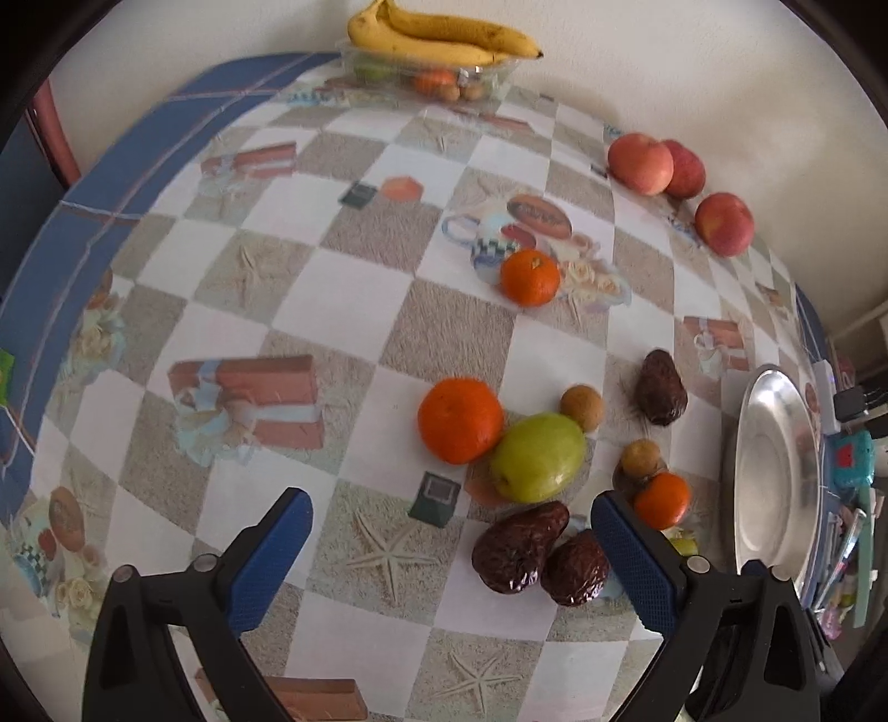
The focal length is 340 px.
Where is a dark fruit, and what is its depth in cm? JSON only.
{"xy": [510, 552], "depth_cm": 13.4}
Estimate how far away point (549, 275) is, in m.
0.182
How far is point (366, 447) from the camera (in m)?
0.163
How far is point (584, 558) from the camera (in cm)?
14.1
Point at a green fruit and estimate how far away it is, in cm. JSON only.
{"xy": [538, 457], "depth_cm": 14.2}
